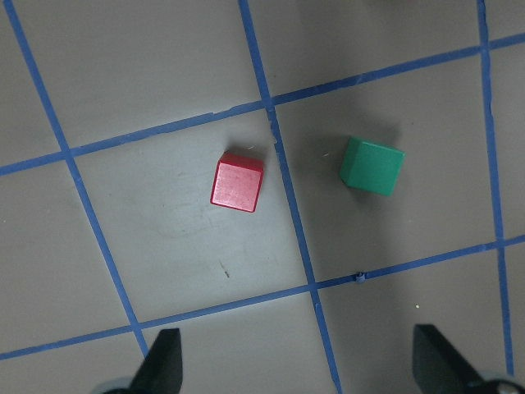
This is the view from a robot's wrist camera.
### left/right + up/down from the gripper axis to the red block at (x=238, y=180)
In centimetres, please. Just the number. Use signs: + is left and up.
[4, 5]

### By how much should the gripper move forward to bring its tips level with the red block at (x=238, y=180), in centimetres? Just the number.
25

